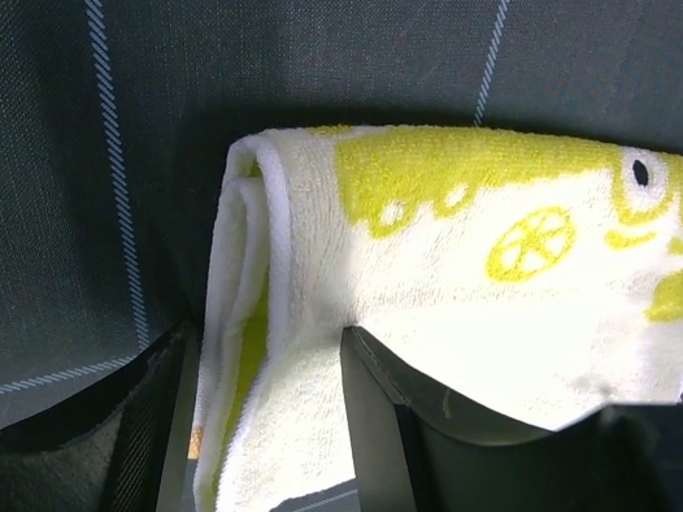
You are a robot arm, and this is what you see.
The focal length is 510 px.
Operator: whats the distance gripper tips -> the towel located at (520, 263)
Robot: 8.2 cm
